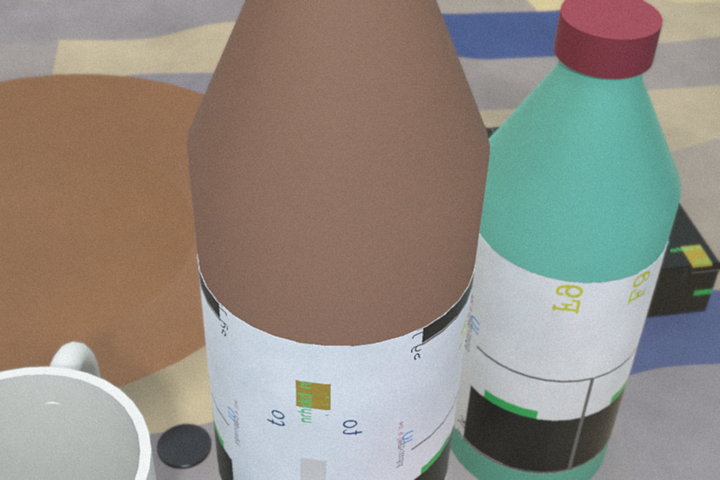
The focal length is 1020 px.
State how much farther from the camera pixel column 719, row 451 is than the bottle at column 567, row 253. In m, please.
0.100

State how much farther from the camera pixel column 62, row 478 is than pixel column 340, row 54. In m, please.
0.138

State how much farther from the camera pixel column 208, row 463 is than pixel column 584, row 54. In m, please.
0.111

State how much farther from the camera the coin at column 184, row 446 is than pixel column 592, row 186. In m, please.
0.100

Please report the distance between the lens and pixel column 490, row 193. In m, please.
0.329

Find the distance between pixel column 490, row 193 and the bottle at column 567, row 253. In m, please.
0.031

